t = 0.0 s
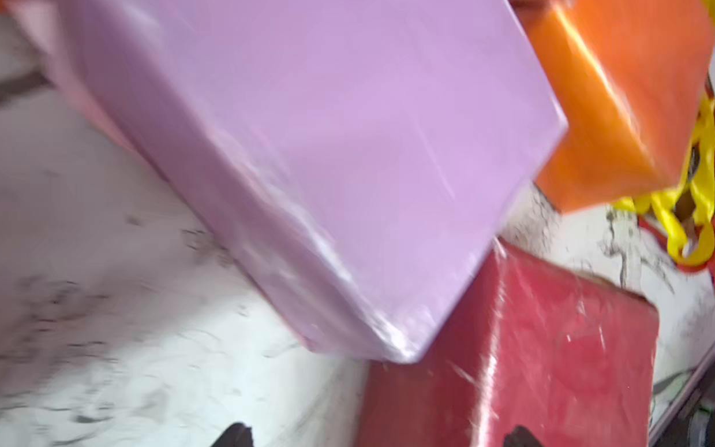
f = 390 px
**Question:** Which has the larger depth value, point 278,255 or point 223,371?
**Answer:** point 223,371

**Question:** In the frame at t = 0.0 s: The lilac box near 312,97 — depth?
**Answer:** 11.0cm

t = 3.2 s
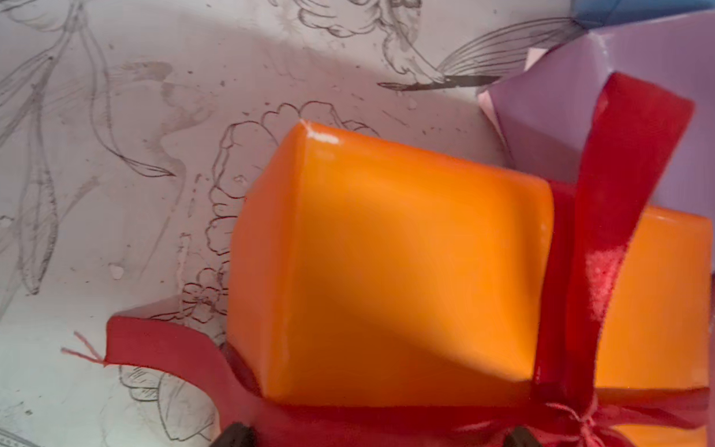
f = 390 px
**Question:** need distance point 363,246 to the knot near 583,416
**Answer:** 7.8cm

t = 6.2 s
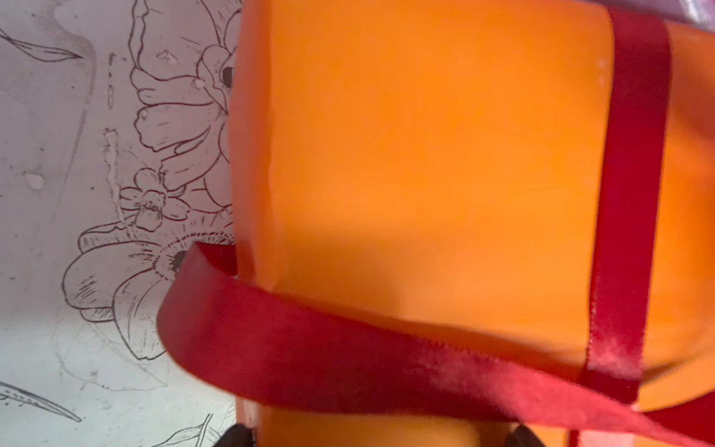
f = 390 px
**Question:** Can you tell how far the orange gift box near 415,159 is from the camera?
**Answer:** 7.9cm

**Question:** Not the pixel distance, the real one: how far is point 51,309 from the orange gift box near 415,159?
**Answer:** 16.0cm

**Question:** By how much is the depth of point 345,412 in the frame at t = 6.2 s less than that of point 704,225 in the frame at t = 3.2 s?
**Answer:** 6.9cm

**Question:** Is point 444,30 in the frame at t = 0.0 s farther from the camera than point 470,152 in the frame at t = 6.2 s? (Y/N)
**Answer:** Y

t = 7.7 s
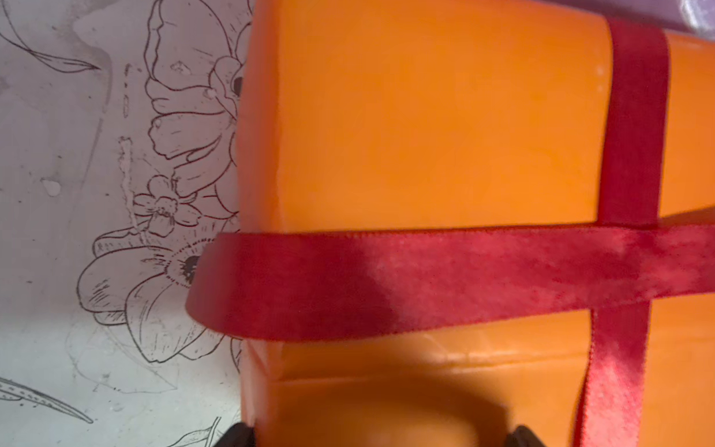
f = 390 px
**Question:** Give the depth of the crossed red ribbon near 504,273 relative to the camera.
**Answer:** 8.6cm

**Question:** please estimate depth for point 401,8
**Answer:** 7.9cm

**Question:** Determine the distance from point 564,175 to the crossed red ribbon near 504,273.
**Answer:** 2.7cm

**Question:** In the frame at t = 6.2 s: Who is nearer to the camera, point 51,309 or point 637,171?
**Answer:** point 637,171

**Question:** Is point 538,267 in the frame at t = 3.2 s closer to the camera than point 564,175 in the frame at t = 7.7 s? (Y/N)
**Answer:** N

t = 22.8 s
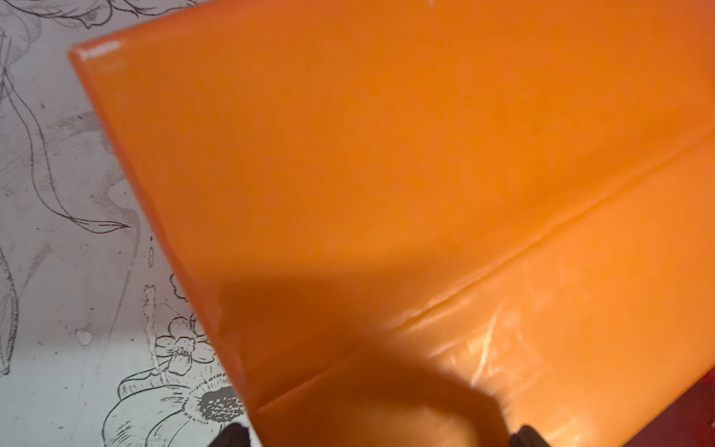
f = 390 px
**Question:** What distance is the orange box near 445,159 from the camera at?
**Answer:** 9.4cm

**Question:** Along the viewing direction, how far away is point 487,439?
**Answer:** 8.9cm

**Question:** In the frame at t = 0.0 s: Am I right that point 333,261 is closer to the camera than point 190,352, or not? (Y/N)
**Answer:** Y

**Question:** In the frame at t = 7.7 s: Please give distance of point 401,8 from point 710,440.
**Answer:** 14.2cm

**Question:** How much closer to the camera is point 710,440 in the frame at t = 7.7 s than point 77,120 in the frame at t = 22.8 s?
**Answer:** 7.3cm

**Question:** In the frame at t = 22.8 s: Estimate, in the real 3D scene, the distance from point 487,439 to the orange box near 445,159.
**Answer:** 6.3cm

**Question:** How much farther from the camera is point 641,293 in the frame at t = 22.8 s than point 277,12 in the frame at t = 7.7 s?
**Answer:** 2.9cm

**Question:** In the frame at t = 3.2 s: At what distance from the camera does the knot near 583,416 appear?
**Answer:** 10.5cm

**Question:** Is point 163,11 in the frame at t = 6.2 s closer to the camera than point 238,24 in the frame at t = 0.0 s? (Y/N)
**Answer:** N

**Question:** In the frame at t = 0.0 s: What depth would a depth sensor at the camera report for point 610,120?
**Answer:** 19.7cm

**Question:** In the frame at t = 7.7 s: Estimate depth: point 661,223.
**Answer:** 9.8cm

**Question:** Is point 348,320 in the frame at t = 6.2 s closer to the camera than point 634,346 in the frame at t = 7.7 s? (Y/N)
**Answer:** Y

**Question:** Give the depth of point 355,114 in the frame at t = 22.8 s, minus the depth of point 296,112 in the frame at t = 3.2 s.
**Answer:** -12.2cm

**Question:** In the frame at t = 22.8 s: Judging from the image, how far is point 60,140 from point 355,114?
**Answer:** 15.8cm

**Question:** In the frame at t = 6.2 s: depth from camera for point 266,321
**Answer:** 7.6cm

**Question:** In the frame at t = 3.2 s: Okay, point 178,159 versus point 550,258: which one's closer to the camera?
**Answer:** point 550,258

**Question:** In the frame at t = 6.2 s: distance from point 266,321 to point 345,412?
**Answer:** 2.4cm

